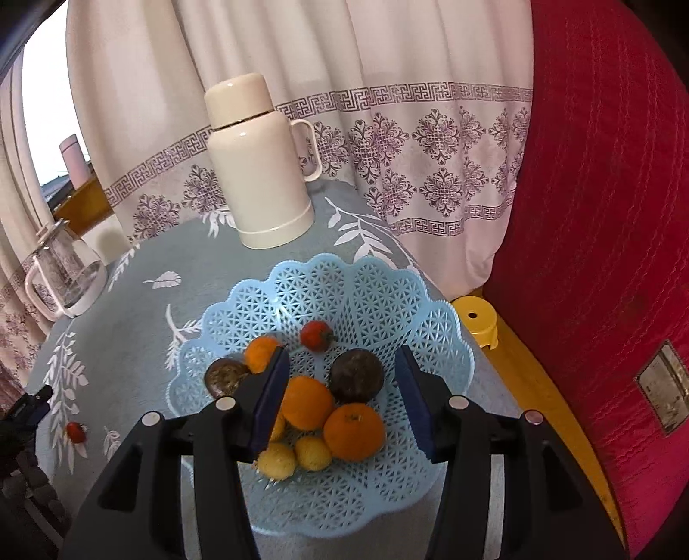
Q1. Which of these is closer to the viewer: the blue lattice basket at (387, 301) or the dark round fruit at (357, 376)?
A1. I'd say the dark round fruit.

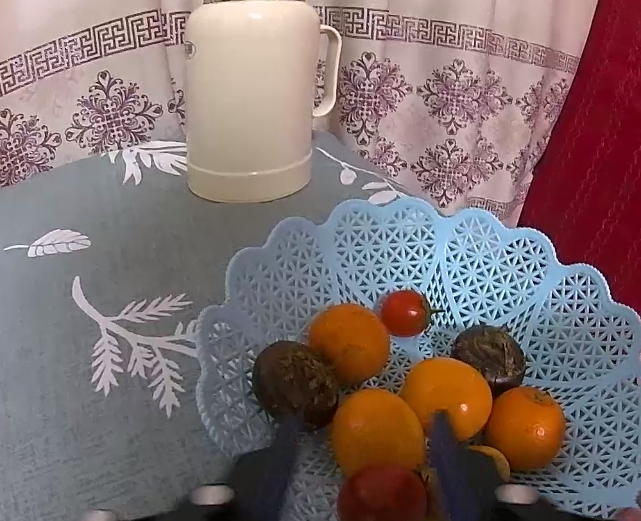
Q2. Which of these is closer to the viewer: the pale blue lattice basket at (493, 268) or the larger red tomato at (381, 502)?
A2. I'd say the larger red tomato.

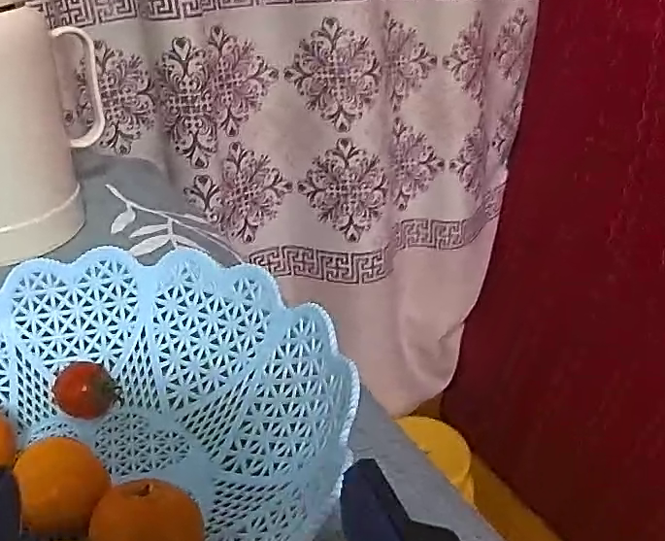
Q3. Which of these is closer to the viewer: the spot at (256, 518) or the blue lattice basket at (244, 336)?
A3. I'd say the spot at (256, 518).

